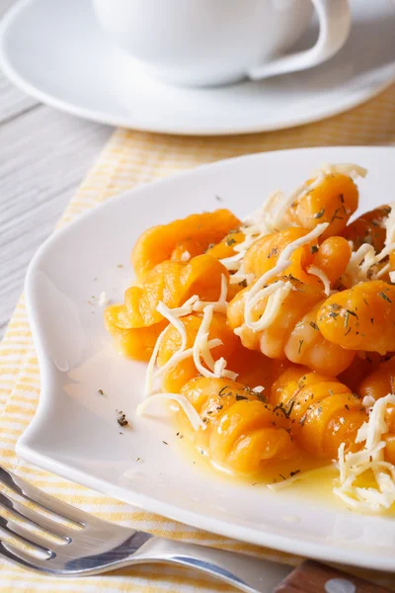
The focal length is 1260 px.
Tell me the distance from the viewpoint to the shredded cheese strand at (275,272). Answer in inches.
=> Around 14 inches
